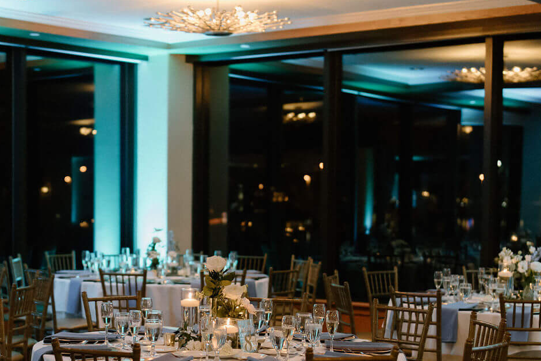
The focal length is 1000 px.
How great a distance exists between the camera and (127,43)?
1208 centimetres

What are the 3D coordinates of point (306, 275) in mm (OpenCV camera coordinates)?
(379, 1007, 10679)

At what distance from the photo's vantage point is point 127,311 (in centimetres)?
581

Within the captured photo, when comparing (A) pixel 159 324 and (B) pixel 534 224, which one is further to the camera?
(B) pixel 534 224

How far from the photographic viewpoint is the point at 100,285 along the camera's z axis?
9.97m

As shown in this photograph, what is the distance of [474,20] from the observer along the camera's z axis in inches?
417

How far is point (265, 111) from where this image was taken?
12.8 m

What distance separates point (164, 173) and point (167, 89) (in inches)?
41.1

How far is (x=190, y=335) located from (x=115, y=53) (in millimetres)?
7501

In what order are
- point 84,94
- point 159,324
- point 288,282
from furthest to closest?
point 84,94, point 288,282, point 159,324

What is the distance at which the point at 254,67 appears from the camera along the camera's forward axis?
1287cm

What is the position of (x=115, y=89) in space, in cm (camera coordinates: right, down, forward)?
(-197, -116, 1277)

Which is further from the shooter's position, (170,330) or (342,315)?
(342,315)

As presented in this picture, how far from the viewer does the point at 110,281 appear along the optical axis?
381 inches

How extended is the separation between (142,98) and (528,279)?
6.26m

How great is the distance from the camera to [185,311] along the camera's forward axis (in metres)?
5.70

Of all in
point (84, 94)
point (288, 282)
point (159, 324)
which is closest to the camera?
point (159, 324)

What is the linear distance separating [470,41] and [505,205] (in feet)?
5.84

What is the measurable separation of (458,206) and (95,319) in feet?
15.1

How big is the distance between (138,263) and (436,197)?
3436mm

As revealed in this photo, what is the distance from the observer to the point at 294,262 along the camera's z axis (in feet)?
37.2

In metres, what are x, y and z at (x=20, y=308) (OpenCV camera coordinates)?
(-1.89, 0.97, 7.43)

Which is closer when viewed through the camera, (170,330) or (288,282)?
(170,330)
